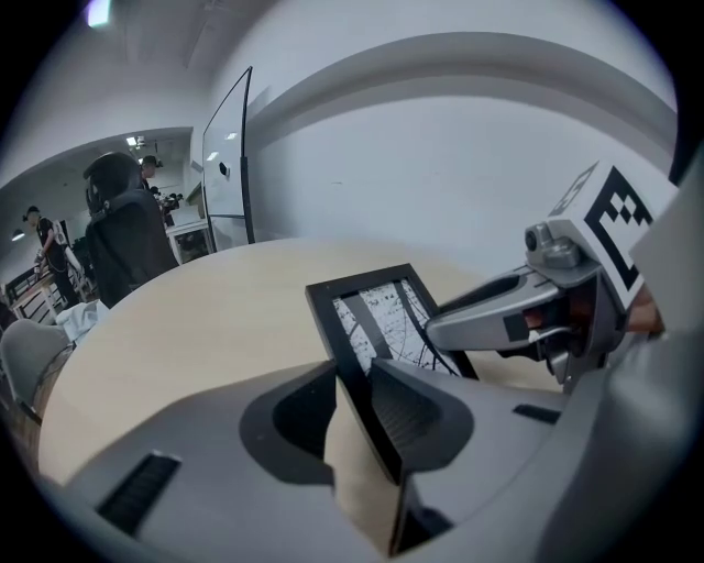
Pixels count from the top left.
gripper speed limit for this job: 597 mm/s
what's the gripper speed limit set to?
597 mm/s
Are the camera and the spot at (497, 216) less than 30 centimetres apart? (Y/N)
N
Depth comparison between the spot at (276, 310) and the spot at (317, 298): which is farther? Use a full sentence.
Seen from the camera, of the spot at (276, 310) and the spot at (317, 298) the further one is the spot at (276, 310).
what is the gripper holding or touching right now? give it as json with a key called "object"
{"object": "black picture frame"}
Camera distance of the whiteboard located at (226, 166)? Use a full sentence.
The distance between the lens and the whiteboard located at (226, 166) is 81.3 centimetres.
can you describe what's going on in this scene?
a wide fisheye view shows a round light wood table with a black-framed black and white picture on it, and grey grippers reaching in around it. behind the table there's a white wall, a whiteboard and a black office chair. a couple of people in dark clothes and caps are in the background on the left.
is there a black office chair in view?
yes, on the left
